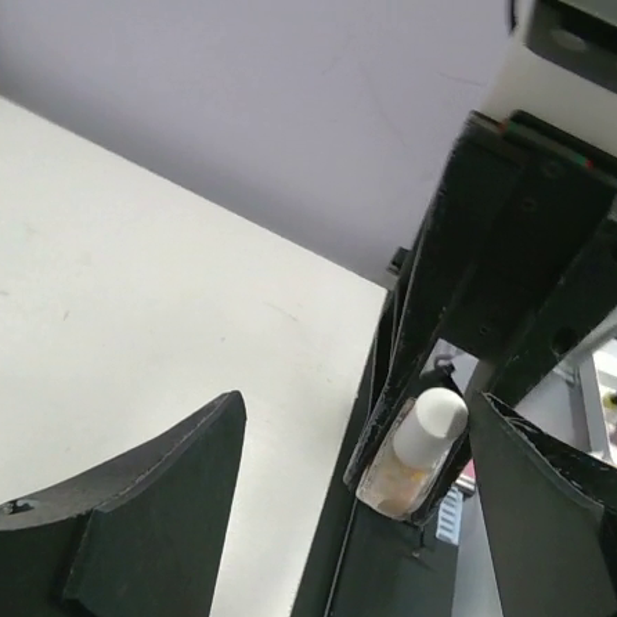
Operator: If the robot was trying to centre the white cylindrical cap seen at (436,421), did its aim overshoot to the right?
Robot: no
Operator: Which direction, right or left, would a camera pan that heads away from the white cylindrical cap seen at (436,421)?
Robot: left
